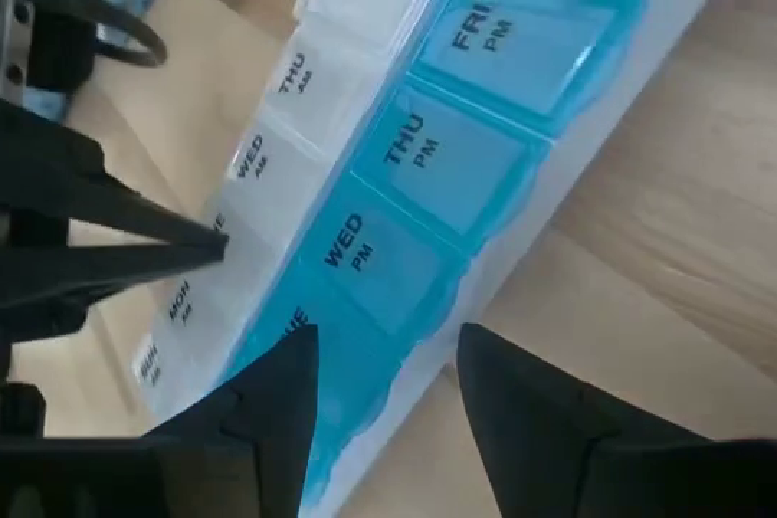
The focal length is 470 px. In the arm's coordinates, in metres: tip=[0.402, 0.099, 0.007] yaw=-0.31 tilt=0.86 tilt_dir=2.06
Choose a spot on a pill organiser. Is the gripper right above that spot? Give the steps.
Pill organiser: pixel (446, 102)
Spot straight below the gripper: (400, 342)
Error right in the picture ≈ 0.017 m
Error up in the picture ≈ 0.055 m
Picture right, in the arm's axes = (cos(yaw), sin(yaw)) = (cos(-0.31), sin(-0.31)) = (0.952, -0.305)
Picture up, in the arm's axes = (-sin(yaw), cos(yaw)) = (0.305, 0.952)
Move = error right × picture right + error up × picture up = 0.017 × (0.952, -0.305) + 0.055 × (0.305, 0.952) = (0.033, 0.047) m
Target = tip + move = (0.402, 0.099) + (0.033, 0.047) = (0.435, 0.146) m
Length of the move = √(0.033² + 0.047²) = 0.057 m
Lined up (within 0.02 m)? 0.057 ≥ 0.02, so no
